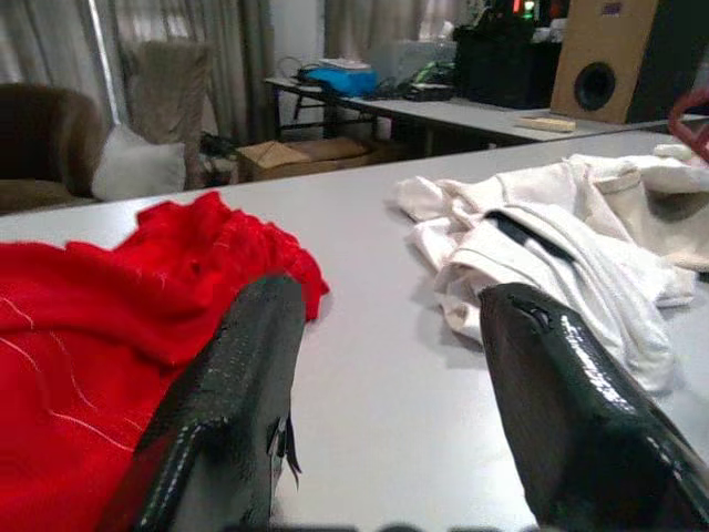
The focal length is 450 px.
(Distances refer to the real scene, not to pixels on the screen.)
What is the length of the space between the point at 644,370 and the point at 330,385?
17.6cm

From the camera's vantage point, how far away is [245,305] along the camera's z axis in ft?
0.262

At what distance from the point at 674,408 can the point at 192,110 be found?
3.940 ft

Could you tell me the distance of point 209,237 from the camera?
31.7 centimetres

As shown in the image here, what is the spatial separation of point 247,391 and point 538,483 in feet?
0.163

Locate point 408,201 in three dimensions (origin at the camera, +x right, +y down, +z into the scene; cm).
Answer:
(5.8, -7.2, 48.9)

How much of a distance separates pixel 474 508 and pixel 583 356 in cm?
15.3

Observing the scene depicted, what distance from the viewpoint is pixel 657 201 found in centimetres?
42.6

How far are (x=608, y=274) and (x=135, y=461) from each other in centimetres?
29.6

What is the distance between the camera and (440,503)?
7.55 inches

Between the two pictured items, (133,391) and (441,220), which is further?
(441,220)

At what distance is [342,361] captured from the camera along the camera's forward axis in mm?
278

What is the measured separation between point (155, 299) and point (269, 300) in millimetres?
175

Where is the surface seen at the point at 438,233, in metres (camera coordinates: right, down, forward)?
(0.077, -0.031, 0.415)

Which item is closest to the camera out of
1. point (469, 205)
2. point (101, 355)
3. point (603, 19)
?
point (101, 355)

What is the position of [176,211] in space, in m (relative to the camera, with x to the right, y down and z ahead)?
(-0.147, -0.046, 0.365)

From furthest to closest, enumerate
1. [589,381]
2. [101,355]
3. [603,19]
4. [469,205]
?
[603,19], [469,205], [101,355], [589,381]

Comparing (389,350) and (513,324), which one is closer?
(513,324)

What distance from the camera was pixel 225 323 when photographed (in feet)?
0.246

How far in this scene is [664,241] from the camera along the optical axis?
0.391 metres

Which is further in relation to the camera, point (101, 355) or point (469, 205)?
point (469, 205)

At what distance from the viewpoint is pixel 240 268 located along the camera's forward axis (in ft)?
0.975

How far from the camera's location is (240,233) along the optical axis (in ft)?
1.010
